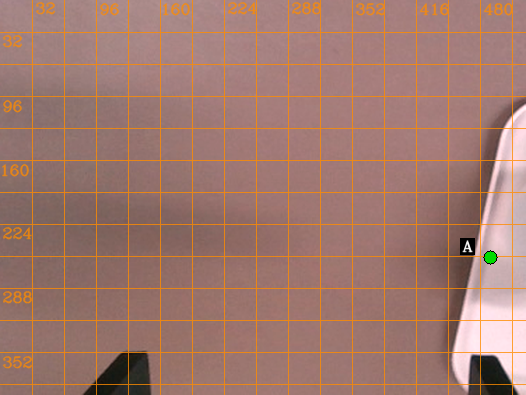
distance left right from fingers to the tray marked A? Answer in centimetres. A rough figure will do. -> right: 11 cm
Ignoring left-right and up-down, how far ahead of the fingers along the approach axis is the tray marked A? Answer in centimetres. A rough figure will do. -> about 21 cm
